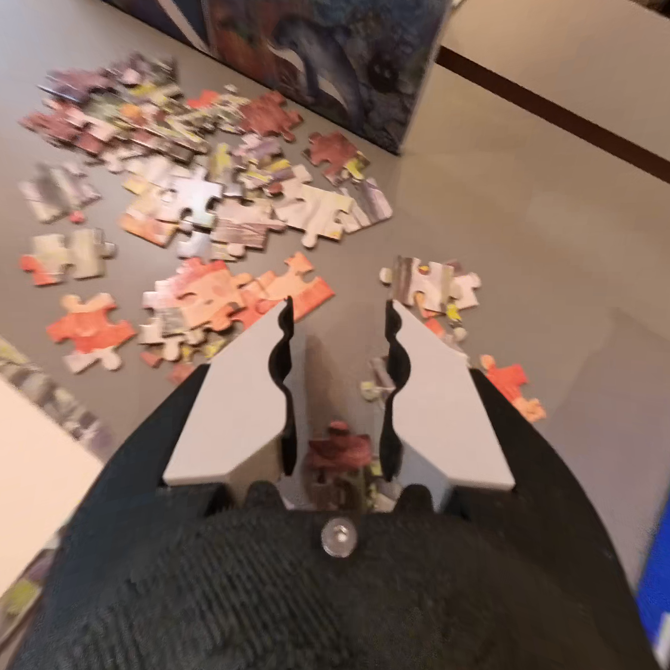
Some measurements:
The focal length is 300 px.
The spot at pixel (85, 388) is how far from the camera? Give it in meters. 0.157 meters
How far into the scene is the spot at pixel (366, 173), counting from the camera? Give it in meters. 0.198 meters
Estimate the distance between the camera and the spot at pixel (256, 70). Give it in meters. 0.206 meters
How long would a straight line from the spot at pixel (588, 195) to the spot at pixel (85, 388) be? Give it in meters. 0.328 meters
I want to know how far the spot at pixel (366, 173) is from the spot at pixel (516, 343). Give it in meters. 0.143 meters
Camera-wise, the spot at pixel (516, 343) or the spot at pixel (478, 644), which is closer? The spot at pixel (478, 644)
